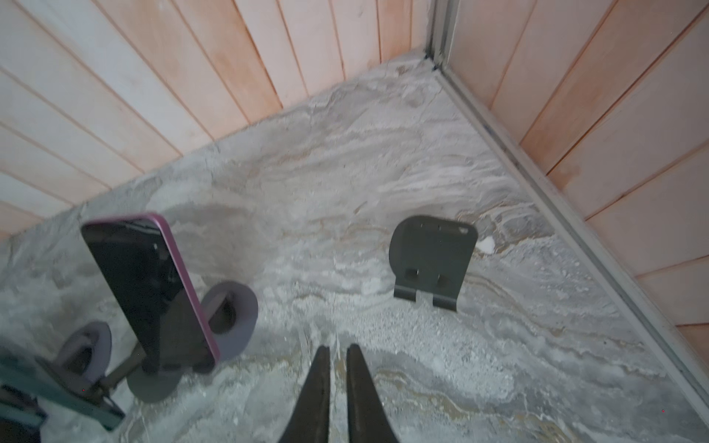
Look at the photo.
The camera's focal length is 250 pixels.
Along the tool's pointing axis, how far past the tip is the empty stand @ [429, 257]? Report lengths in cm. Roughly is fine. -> 12 cm.
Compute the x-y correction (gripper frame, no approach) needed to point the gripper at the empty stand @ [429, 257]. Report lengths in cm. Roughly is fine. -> Right: 8 cm, then down: 4 cm.
